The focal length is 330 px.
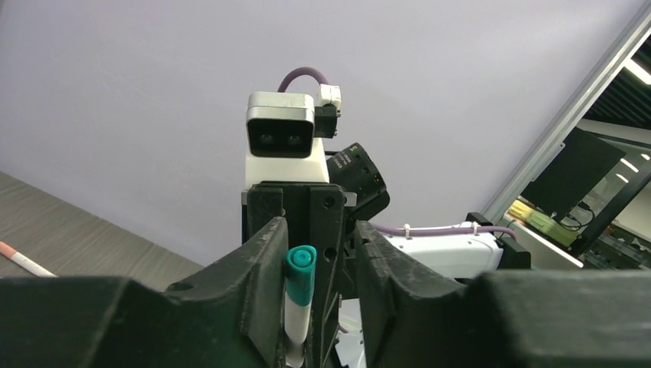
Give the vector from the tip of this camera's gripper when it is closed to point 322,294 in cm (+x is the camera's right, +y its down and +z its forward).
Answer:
(0.1, 4.6, 4.4)

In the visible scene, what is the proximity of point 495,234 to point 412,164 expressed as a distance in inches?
10.93

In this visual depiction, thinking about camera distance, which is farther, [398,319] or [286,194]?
[286,194]

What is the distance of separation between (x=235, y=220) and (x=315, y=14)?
43.5 cm

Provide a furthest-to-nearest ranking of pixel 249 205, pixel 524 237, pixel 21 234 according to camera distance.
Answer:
pixel 524 237, pixel 21 234, pixel 249 205

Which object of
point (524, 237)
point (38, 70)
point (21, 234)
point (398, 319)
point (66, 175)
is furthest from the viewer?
point (524, 237)

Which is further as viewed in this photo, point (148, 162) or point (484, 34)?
point (148, 162)

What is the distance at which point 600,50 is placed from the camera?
633mm

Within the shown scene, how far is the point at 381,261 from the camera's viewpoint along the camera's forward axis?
9.4 centimetres

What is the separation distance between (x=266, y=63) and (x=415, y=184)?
38.7cm

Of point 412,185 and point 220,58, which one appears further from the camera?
point 412,185

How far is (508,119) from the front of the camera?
67.1 centimetres

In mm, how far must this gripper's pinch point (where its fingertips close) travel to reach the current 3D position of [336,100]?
110

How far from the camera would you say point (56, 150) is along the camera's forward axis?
0.644 metres

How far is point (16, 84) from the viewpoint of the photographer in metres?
0.606

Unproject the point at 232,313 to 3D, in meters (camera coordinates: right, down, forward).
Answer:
(-0.018, 0.025, 0.065)

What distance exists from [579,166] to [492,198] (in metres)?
0.251

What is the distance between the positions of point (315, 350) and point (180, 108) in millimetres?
582

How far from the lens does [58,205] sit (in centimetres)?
62.7

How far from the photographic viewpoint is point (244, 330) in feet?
0.239

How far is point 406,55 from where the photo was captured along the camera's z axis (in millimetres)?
625

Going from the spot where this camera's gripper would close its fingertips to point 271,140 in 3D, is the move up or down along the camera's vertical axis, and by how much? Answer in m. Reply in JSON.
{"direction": "up", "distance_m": 0.047}

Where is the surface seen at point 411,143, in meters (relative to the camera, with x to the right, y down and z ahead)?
(0.175, -0.087, 0.677)

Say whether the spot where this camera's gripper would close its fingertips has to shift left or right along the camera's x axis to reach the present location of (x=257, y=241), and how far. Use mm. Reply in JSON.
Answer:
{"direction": "left", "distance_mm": 21}

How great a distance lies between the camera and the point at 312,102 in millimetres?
214

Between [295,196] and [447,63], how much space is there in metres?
0.542

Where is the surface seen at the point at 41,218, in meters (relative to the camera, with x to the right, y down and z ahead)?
(-0.501, 0.057, 0.579)
